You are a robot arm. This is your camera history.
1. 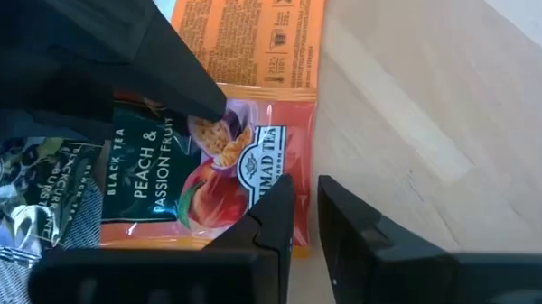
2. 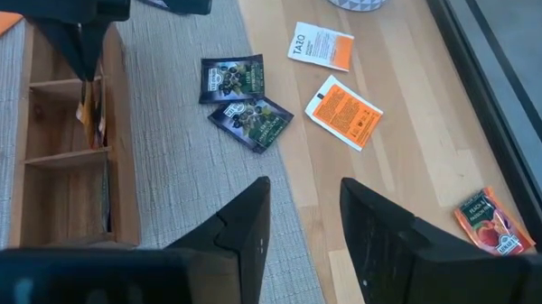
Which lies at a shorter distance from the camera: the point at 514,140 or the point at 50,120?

the point at 50,120

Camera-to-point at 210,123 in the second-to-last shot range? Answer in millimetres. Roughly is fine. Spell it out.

one hundred twelve millimetres

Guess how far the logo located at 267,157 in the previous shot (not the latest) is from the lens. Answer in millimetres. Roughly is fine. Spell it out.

one hundred seven millimetres

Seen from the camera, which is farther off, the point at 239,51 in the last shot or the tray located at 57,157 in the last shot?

the point at 239,51 in the last shot

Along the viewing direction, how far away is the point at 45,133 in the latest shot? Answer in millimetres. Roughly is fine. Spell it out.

two hundred seventy-five millimetres

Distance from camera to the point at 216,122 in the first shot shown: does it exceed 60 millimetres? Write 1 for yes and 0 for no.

1

